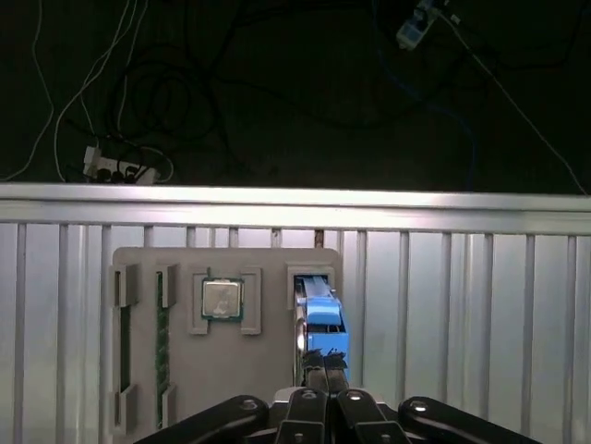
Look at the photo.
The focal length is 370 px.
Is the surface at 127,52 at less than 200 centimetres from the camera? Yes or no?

Yes

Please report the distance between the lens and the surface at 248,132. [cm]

116.5 centimetres

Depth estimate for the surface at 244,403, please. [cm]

11.5 centimetres

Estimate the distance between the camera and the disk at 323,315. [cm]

19.1 centimetres

